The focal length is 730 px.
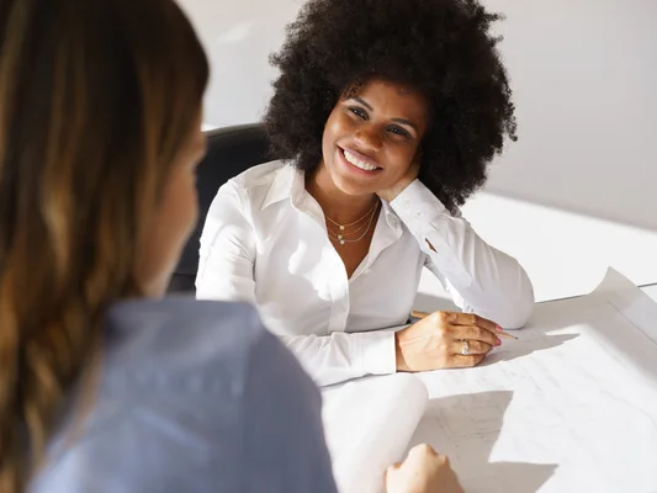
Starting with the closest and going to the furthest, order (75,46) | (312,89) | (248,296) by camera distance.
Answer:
(75,46), (248,296), (312,89)

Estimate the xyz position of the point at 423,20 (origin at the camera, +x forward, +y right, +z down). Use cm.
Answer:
(128, 17, -39)

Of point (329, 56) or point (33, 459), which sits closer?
point (33, 459)

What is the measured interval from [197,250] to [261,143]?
258 millimetres

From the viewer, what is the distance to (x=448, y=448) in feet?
2.97

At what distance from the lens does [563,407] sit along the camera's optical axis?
38.5 inches

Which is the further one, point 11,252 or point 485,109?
point 485,109

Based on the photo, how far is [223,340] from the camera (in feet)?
1.52

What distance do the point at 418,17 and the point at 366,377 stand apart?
0.63 meters

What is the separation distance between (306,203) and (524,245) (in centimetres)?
108

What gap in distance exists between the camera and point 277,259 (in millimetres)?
1305

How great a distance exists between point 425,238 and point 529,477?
57cm

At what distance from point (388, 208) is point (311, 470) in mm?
919

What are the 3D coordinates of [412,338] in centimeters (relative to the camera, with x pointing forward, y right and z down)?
(114, 13, 14)

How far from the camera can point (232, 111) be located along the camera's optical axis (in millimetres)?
2073

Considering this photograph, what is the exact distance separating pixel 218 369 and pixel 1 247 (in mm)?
145

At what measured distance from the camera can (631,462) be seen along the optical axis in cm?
87

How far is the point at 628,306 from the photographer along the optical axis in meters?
1.22

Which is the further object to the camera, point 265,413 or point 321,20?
point 321,20

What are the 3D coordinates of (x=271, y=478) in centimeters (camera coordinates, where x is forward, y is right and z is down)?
(47, -4, 15)

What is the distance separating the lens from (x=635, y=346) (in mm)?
1110

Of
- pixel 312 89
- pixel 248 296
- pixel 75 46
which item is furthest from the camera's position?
pixel 312 89

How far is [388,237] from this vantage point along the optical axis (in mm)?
1378
